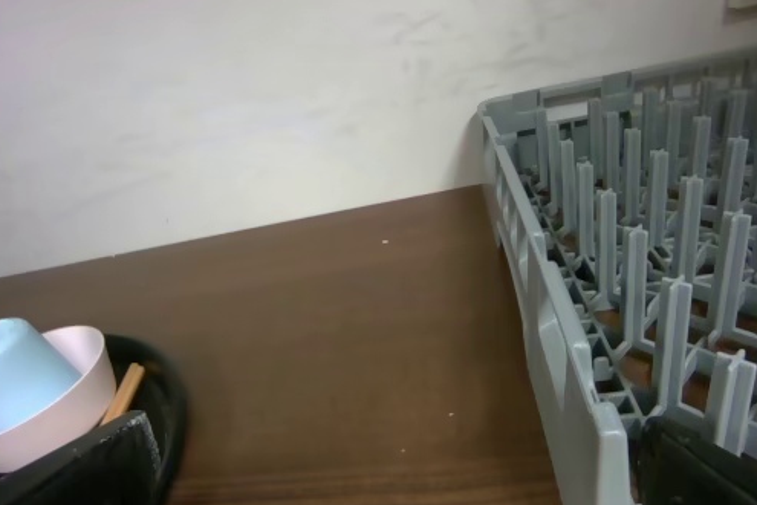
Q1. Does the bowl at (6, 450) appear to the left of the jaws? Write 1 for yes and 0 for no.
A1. 1

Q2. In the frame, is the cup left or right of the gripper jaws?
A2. Left.

